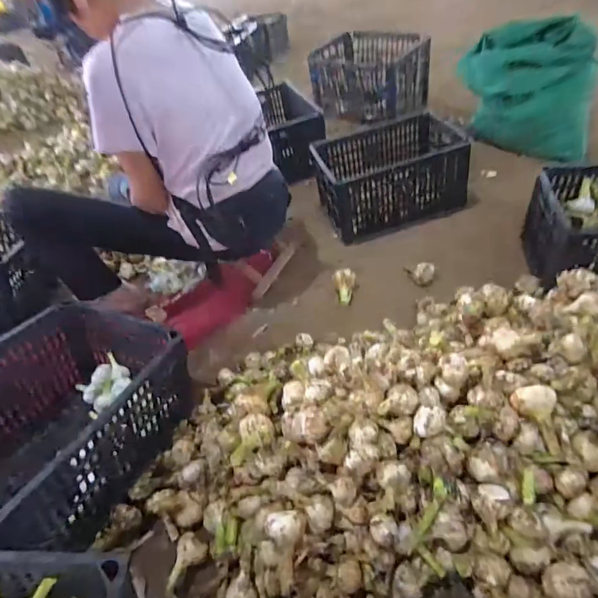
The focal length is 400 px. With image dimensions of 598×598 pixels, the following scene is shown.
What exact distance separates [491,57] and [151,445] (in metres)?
1.540

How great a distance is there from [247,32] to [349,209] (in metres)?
1.783

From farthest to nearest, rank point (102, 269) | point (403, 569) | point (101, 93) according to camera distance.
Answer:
point (102, 269) > point (101, 93) > point (403, 569)

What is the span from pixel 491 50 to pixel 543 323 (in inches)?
42.10

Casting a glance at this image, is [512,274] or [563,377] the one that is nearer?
[563,377]

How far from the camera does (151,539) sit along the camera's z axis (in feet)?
2.279

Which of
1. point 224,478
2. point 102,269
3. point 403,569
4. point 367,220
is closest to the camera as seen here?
point 403,569

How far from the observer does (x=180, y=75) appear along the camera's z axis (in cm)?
81.0

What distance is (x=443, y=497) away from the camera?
0.536 meters

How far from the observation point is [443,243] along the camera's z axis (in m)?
1.262

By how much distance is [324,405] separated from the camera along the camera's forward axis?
0.659m

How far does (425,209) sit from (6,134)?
7.459ft

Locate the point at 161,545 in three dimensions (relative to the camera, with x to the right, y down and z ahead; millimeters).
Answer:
(-239, 432, 688)

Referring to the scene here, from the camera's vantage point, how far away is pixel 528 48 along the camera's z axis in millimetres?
1281

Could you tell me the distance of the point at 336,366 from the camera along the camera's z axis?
718 mm

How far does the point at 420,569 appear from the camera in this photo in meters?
0.588

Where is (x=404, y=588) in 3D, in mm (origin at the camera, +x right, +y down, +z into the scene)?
(159, 435, 566)

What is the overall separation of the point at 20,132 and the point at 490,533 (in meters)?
2.824

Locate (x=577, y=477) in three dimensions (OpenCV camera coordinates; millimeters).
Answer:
(408, 262, 545)

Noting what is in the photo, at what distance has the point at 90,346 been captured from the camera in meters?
0.927

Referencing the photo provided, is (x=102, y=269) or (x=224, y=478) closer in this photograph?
(x=224, y=478)

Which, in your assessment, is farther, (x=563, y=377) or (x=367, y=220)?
(x=367, y=220)

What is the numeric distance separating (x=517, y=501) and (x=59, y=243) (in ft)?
3.683
